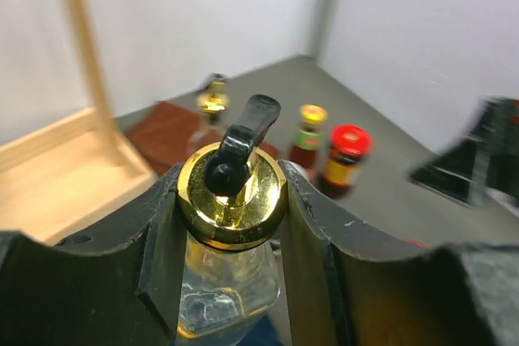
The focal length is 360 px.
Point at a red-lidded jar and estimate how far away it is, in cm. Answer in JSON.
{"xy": [349, 139], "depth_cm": 59.4}
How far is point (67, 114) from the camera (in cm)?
74.2
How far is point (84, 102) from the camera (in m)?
0.747
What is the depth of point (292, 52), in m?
1.014
